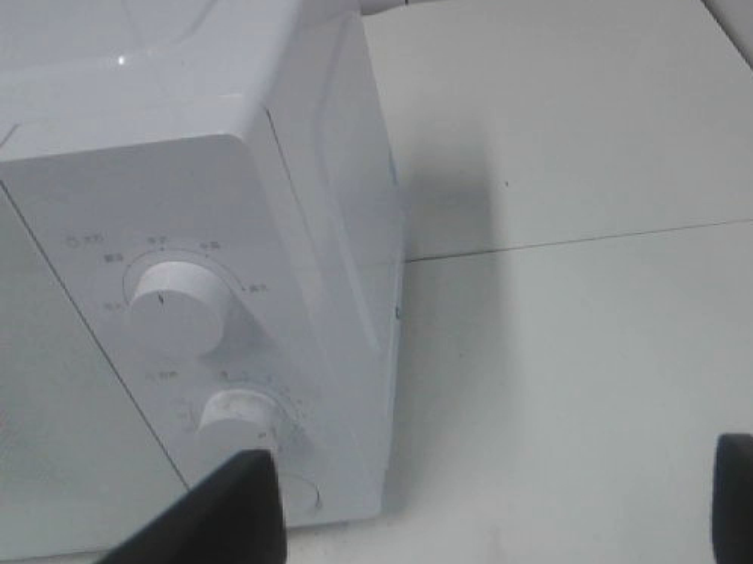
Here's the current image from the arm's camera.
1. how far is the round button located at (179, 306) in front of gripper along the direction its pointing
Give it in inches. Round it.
approximately 7 inches
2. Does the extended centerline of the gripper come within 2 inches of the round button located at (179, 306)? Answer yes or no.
no
